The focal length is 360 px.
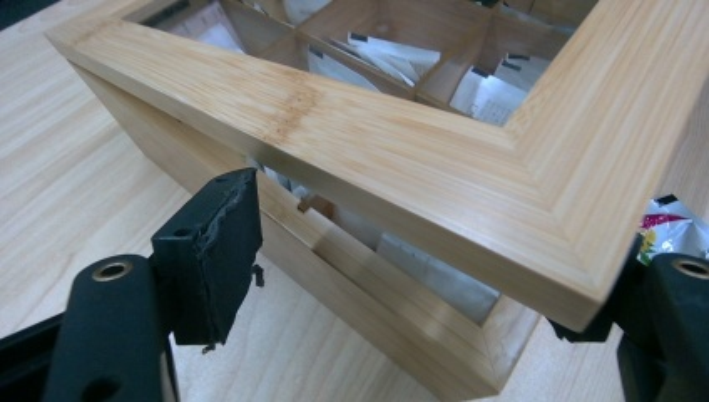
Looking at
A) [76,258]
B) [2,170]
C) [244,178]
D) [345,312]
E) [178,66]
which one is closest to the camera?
[244,178]

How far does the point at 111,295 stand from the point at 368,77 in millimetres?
131

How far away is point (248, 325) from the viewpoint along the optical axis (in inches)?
7.03

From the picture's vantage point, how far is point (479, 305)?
10.9 cm

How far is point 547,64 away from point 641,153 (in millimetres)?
120

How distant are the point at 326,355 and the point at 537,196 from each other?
0.132 meters

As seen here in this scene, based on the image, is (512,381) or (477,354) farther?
(512,381)

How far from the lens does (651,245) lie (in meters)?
0.182

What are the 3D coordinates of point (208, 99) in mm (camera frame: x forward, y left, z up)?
(113, 46, 32)

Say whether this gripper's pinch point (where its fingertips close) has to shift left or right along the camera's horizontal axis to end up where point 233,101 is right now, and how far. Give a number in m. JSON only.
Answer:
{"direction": "left", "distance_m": 0.041}

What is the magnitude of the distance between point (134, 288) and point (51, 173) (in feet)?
0.757

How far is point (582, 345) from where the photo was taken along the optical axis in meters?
0.170

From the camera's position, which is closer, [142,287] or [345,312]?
[142,287]

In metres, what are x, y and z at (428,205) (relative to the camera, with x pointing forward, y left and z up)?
(0.076, -0.016, -0.001)

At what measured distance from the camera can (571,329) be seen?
0.069m

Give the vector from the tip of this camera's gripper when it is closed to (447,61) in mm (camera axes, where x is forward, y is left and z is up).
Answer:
(57, -37, 59)

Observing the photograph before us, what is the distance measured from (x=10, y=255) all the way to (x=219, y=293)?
20.4 cm

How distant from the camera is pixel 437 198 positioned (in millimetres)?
77

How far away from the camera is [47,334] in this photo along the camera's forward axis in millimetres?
63

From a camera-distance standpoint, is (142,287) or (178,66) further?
(178,66)

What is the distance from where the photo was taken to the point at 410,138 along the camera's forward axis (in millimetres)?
88

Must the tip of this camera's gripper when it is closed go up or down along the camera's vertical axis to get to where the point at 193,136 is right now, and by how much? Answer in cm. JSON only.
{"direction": "up", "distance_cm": 2.2}

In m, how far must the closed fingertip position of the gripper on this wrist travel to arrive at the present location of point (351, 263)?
0.026

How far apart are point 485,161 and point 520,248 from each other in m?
0.022

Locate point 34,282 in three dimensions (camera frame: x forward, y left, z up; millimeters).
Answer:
(193, 172, -43)

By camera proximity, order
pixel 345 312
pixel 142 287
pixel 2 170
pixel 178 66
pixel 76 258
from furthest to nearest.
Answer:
1. pixel 2 170
2. pixel 76 258
3. pixel 345 312
4. pixel 178 66
5. pixel 142 287

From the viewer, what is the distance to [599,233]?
67 millimetres
